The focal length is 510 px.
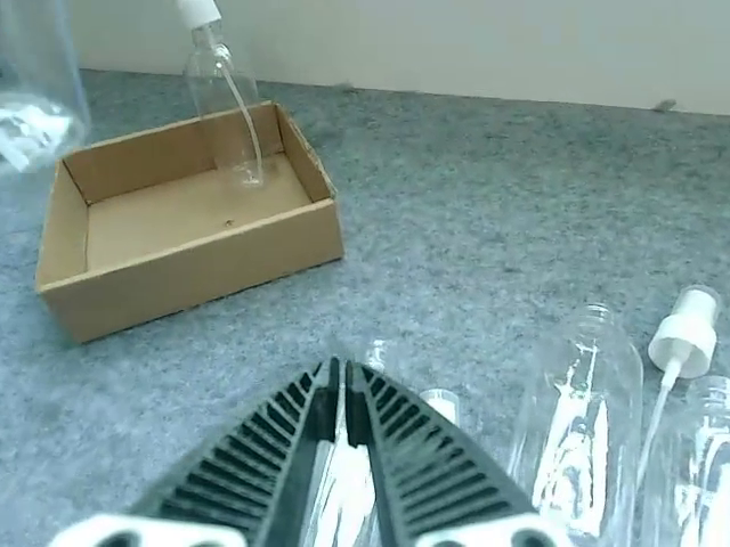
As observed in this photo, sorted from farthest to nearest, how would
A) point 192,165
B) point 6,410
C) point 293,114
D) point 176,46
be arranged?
1. point 176,46
2. point 293,114
3. point 192,165
4. point 6,410

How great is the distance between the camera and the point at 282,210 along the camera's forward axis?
1.120ft

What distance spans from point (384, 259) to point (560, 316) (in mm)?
102

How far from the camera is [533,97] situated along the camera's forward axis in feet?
1.40

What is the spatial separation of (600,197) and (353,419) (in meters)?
0.26

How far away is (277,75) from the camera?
0.51m

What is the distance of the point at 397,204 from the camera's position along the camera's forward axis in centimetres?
33.8

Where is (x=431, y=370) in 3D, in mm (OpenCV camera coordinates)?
(25, 45, 238)

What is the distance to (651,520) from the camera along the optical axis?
182 millimetres

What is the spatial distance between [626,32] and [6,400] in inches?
17.61

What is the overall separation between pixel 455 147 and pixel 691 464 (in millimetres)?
258

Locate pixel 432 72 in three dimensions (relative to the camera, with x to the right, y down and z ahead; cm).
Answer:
(4.8, -17.6, 44.9)

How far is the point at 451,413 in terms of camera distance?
211 mm

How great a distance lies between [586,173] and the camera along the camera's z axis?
341 mm

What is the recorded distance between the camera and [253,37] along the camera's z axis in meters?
0.49

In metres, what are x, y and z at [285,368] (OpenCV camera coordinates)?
(-0.044, 0.046, 0.248)

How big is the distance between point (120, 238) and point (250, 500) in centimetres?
29.9

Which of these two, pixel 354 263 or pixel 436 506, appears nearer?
pixel 436 506

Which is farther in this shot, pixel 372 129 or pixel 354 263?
pixel 372 129

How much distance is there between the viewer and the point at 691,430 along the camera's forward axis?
0.20 meters

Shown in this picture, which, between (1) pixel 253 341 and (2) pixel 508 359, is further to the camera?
(1) pixel 253 341

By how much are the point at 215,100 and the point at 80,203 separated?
119mm

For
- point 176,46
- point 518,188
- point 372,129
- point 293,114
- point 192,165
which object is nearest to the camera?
point 518,188
